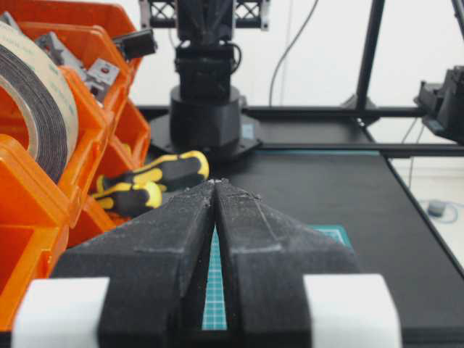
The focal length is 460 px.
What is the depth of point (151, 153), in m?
0.784
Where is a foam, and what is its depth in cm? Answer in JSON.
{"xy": [40, 101], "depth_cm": 23.5}
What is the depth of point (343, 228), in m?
0.118
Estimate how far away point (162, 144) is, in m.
0.780
